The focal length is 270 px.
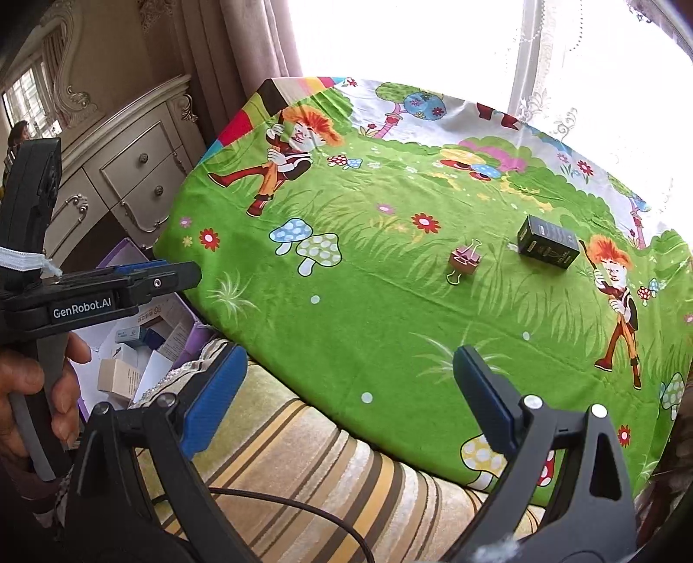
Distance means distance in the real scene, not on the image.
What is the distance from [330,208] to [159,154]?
56.0 centimetres

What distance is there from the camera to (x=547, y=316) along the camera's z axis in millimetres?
243

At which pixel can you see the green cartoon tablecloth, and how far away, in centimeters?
[367, 325], 25.6 centimeters

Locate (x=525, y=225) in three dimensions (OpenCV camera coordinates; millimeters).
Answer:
(225, -56, 288)

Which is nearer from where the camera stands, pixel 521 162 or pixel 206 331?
pixel 206 331

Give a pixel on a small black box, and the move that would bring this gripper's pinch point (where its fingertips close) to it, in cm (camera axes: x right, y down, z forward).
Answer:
[548, 241], offset (24.2, -7.0, 13.3)

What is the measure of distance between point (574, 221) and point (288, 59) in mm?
729

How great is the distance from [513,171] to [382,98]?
341 mm

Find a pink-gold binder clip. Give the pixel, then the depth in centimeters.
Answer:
(464, 259), 27.4 centimeters

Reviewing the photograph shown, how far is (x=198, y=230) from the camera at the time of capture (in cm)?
31.8

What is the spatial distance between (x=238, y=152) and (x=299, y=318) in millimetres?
302

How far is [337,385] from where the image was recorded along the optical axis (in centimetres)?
22.2

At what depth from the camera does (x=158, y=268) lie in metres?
0.131

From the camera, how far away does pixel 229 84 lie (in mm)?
508

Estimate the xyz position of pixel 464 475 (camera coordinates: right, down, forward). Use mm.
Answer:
(98, 179, 163)

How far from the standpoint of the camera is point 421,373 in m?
0.224

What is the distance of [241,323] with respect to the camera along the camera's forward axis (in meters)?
0.261

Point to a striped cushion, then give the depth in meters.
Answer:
[325,467], 0.143 meters

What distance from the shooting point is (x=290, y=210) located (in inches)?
14.05

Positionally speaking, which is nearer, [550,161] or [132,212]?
[550,161]

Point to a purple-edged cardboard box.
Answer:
(130,259)
